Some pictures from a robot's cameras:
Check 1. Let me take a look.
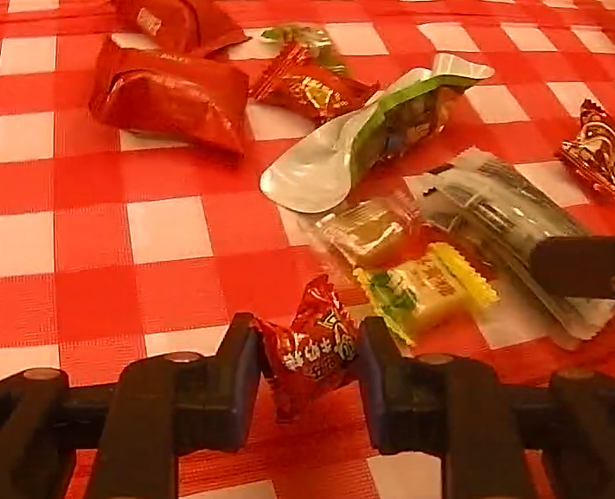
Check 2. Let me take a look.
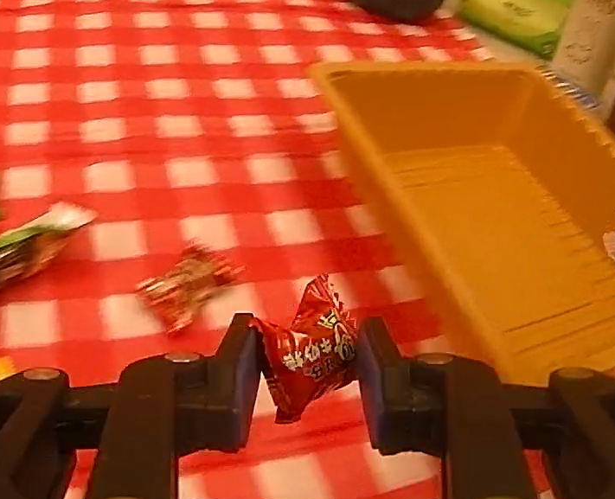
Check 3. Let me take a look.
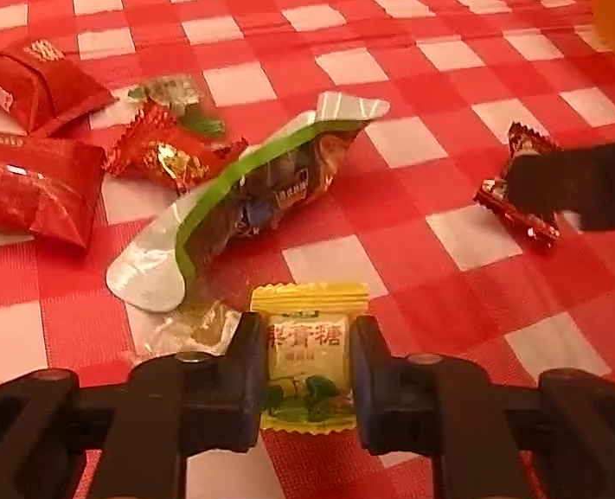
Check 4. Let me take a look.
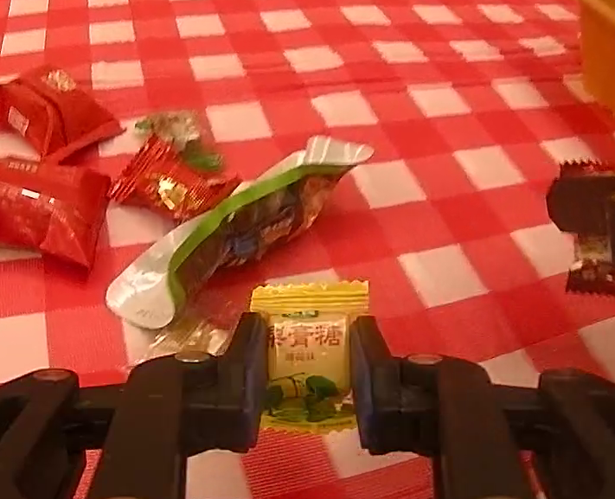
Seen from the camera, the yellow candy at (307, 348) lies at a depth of 14.1 cm.
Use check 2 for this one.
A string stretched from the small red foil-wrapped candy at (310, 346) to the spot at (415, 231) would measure 19.7 cm.
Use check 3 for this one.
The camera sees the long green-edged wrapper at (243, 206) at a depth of 19.7 cm.
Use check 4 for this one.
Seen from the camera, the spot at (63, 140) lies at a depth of 27.2 cm.
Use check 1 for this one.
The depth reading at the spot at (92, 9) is 30.2 cm.
